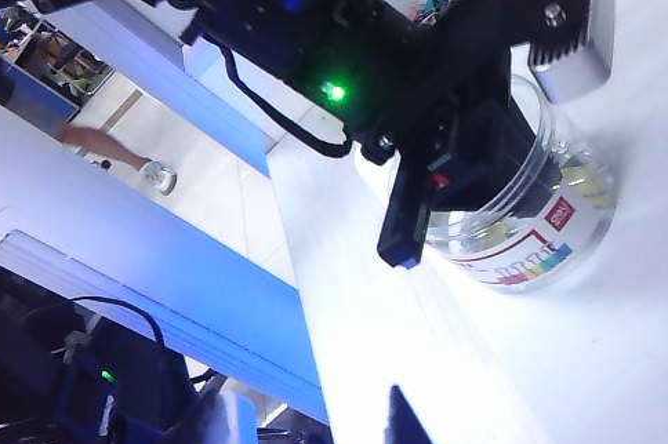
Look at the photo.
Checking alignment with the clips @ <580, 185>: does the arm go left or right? Right.
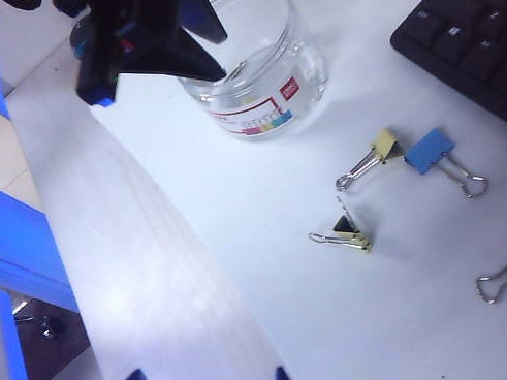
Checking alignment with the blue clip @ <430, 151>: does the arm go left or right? Right.
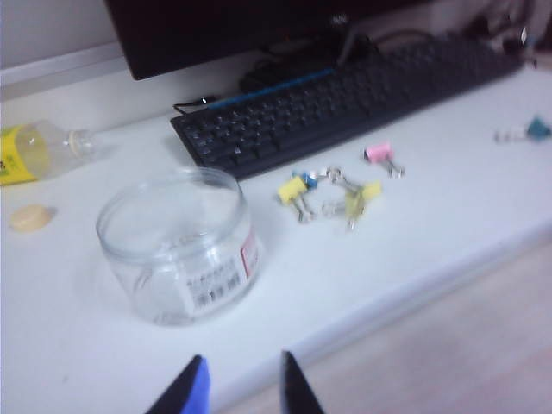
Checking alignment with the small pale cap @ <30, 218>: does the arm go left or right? Left.
